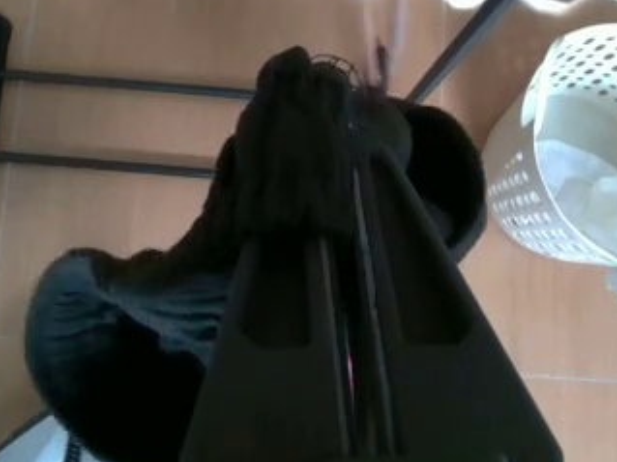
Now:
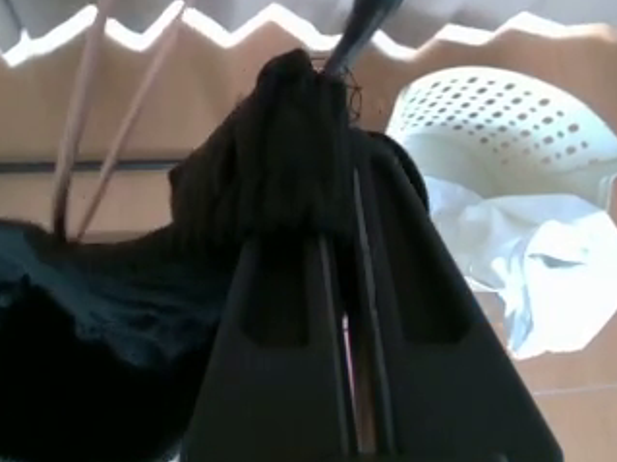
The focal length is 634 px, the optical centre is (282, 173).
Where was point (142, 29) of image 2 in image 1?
out of view
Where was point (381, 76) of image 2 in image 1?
[525, 31]
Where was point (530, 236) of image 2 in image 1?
out of view
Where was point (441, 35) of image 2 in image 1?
out of view
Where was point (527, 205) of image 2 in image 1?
out of view
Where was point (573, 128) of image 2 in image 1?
out of view
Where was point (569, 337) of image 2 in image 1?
out of view
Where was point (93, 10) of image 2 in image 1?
out of view
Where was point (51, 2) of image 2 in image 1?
out of view
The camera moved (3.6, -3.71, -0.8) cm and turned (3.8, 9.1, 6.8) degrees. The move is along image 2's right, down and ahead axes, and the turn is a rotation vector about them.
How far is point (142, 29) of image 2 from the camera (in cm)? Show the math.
In image 1: out of view, so can't triangulate
Depth by eye: about 128.5 cm
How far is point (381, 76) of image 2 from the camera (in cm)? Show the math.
In image 1: (525, 31)
Lens distortion: small
Without the rotation = (525, 31) rotated by (-3.8, -9.1, -6.8) degrees = (398, 59)
Parallax in x = 398 - 381 = 17 px
Pixels from centre = 398 - 282 = 116 px
Depth = (focal length * move right - pixels from centre * move ahead) / parallax = (634 * 3.6 - 116 * (-0.8)) / 17 = (2282.4 - (-92.8)) / 17 = 2375.2 / 17 = 139.7 cm
